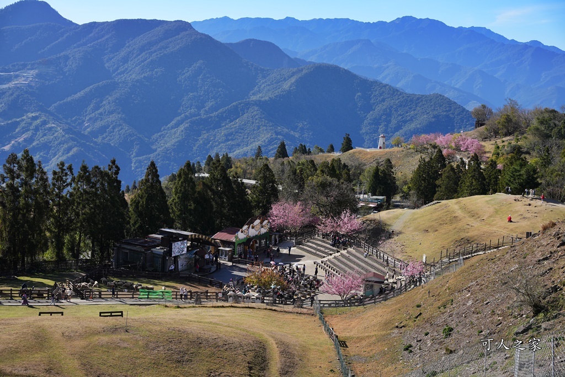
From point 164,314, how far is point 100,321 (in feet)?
18.9

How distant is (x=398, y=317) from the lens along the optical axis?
33.6m

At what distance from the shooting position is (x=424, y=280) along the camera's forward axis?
141 feet

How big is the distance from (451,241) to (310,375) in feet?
108

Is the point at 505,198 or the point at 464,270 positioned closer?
the point at 464,270

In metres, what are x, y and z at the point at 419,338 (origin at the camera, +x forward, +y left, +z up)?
(28.72, -7.54, -8.26)

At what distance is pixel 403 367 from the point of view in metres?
25.6

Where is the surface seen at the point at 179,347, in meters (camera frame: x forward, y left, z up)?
(27.00, 5.37, -8.25)

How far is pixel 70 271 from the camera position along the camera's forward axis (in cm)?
5147

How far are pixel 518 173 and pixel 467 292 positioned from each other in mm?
38481

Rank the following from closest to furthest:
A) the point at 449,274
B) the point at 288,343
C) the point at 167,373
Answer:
the point at 167,373 < the point at 288,343 < the point at 449,274

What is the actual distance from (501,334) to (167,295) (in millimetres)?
26744

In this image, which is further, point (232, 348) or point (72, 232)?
point (72, 232)

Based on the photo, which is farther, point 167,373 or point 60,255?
point 60,255

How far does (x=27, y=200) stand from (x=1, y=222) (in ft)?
10.1

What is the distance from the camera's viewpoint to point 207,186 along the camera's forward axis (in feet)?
233

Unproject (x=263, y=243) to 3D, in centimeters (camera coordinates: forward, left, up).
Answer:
(6750, 247, -717)

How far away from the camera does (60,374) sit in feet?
74.0

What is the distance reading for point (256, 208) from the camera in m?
78.8

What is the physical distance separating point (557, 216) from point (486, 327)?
35.2 m

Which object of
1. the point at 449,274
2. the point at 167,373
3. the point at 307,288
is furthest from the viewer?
the point at 307,288

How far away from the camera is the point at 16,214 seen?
50125mm

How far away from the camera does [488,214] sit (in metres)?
60.2
